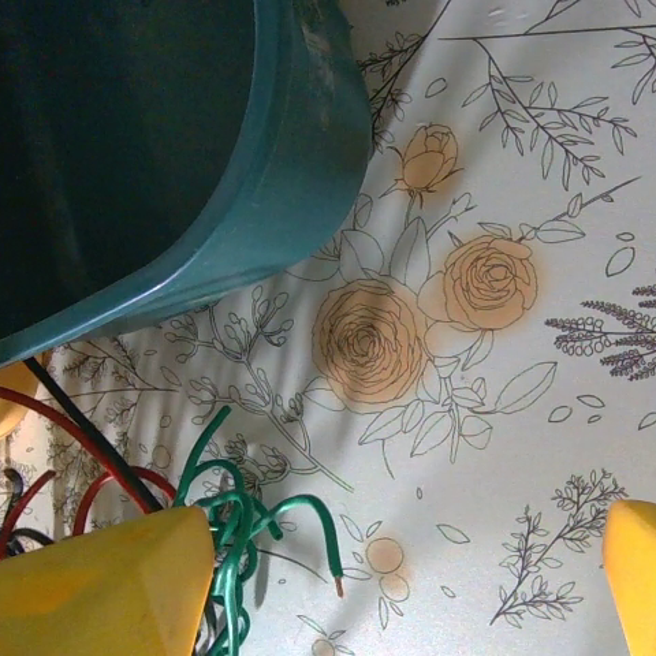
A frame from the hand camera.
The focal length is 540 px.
Input: Estimate the distance from the camera to the teal bin at [166, 151]. In inches, please. Number only.
Output: 7.3
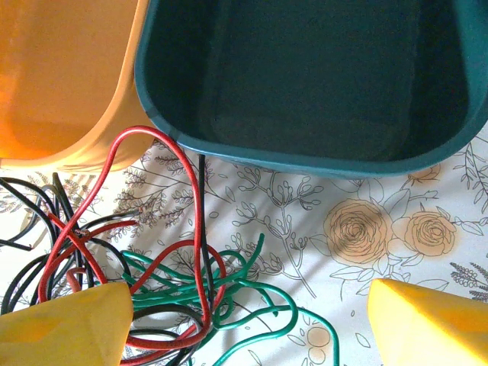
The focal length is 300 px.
Input: Estimate the distance from the camera to the teal bin at [331, 88]. In inches, please. Number only.
Output: 7.7
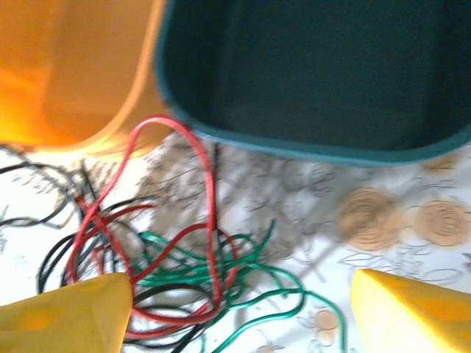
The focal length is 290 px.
Input: Estimate the distance from the camera to the orange bin at [77, 87]. In inches, please. Number only.
Output: 9.5
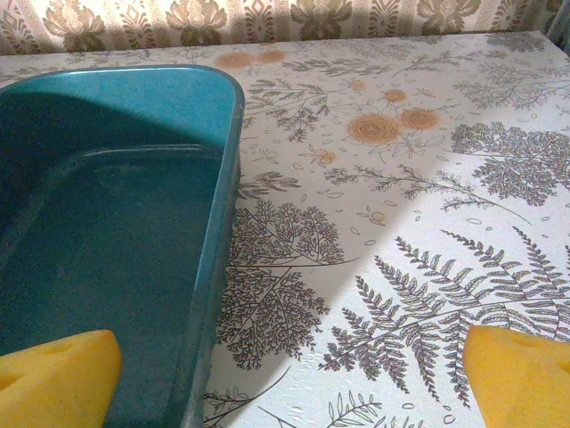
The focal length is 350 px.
Input: Estimate the distance from the camera to the teal tray at [119, 160]. In inches, please. Number only.
Output: 10.2
